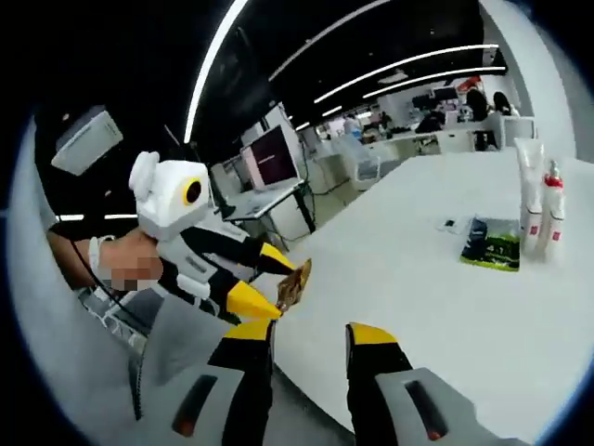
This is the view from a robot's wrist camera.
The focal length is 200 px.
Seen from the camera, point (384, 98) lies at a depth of 436.7 centimetres.
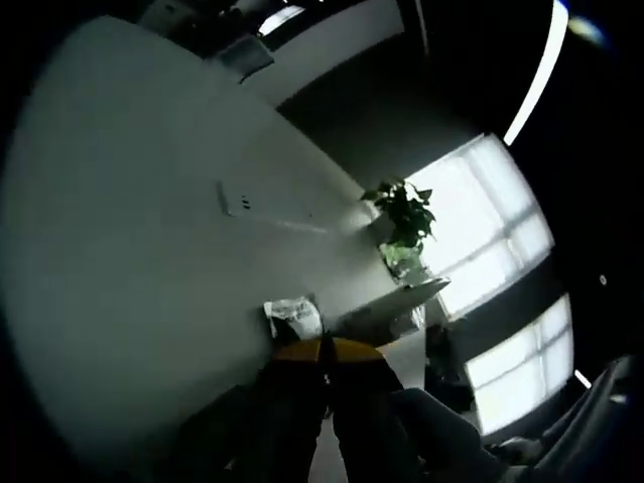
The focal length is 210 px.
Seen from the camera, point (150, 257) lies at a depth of 13.2 centimetres.
